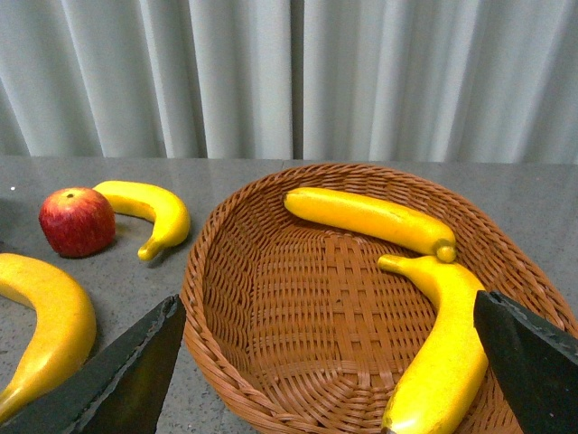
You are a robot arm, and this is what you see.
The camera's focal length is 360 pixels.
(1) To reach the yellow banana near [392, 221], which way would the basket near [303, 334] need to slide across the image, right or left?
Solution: right
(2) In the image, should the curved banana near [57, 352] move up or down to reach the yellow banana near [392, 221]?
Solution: up
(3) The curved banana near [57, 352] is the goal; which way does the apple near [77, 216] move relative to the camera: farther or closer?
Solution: closer
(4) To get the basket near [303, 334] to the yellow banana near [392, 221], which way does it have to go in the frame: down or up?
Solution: up
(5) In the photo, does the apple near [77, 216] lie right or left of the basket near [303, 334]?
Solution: left
